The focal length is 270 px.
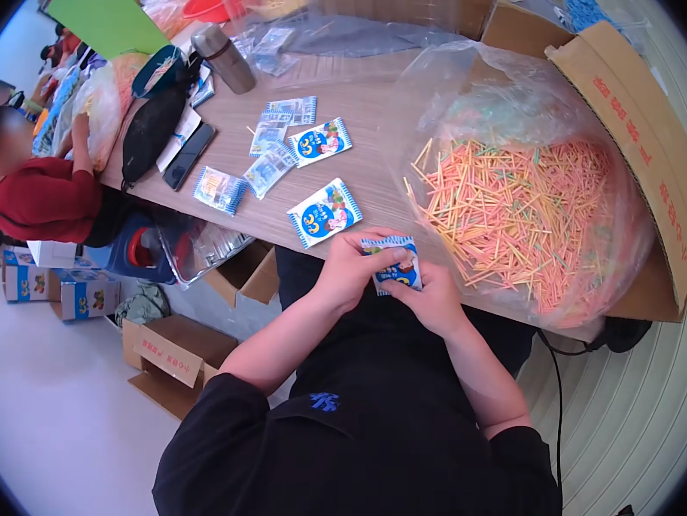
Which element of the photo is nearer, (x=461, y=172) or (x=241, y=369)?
(x=241, y=369)

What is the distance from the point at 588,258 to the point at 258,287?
892mm

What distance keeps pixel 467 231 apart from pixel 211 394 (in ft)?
1.473

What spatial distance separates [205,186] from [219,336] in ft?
2.549

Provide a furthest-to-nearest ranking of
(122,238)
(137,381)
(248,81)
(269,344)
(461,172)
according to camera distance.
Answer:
(137,381), (122,238), (248,81), (461,172), (269,344)

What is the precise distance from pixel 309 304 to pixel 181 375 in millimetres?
820

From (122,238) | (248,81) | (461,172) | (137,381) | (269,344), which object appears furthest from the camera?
(137,381)

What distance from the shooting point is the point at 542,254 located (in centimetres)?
36.4

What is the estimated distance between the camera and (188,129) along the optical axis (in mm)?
478

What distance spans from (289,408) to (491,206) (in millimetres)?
412

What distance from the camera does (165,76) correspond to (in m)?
0.438

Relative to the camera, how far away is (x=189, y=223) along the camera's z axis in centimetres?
88.7

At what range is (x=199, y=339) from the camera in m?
0.942

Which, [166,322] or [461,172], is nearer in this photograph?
[461,172]

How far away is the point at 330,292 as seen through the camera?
31.7cm

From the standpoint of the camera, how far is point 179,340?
0.891m

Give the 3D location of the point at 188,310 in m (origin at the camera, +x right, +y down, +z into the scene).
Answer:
(-0.781, 0.267, 1.156)

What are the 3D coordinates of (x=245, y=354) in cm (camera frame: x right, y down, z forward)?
(-13.9, 13.8, 34.3)

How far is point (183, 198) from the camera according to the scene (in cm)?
48.7

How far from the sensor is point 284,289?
1.734 feet

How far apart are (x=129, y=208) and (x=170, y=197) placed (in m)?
0.351

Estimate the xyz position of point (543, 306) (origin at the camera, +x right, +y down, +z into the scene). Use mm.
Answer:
(354, 86, 366)

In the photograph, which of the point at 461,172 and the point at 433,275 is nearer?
the point at 433,275
